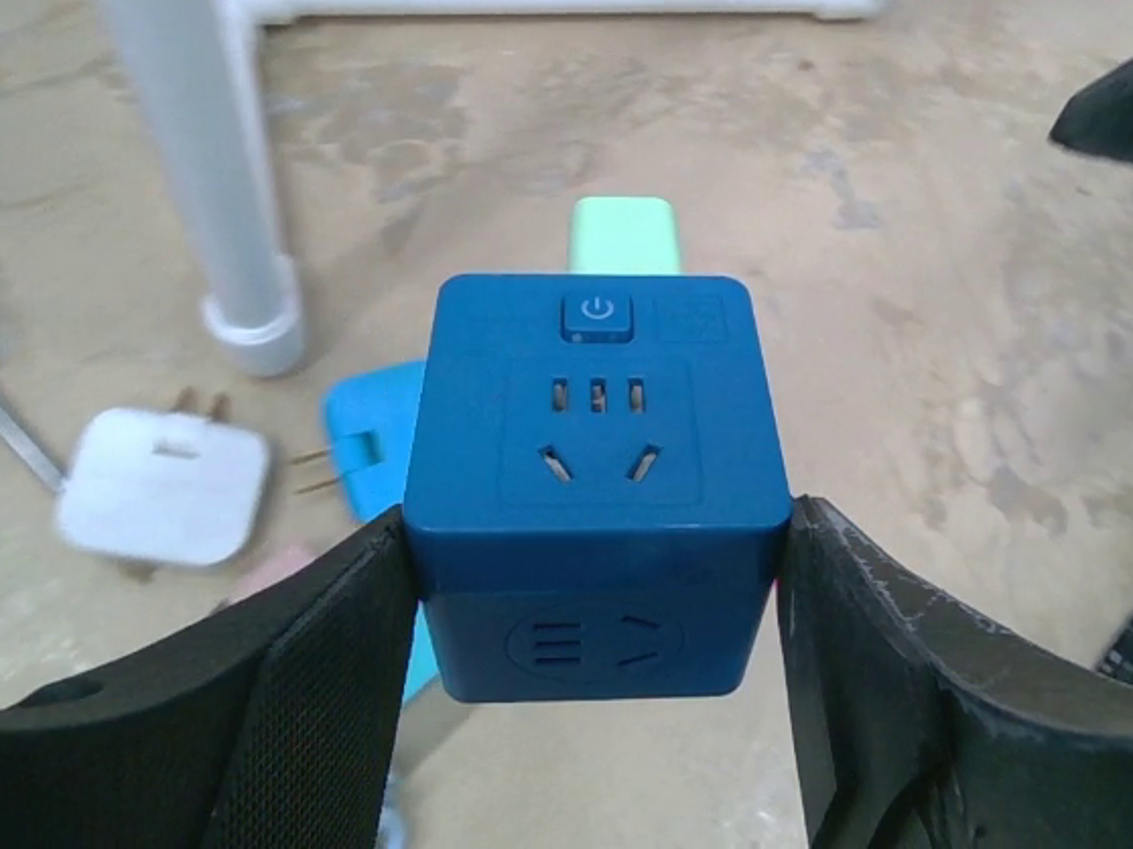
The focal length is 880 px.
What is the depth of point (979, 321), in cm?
48.0
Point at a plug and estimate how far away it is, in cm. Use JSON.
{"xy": [595, 502], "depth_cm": 13.0}
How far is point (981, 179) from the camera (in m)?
0.523
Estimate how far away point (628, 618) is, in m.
0.143
